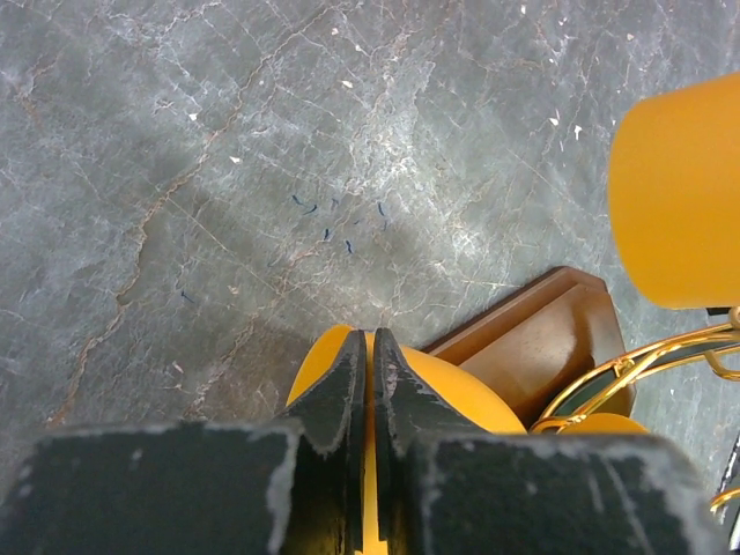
the point at (472, 324) camera range (cm) = 26.2
estimated 3D distance, the point at (379, 241) to the point at (472, 324) (cm) = 7.5
point-to-point distance the point at (349, 438)–the point at (423, 401) (cm) = 2.5
the point at (423, 401) range from camera (cm) = 8.6
viewer distance to the point at (379, 241) (cm) = 23.7
measured depth of the point at (682, 328) (cm) = 38.7
farther one between the point at (199, 138) and the point at (349, 438) = point at (199, 138)
camera depth of the point at (37, 291) (cm) = 16.4
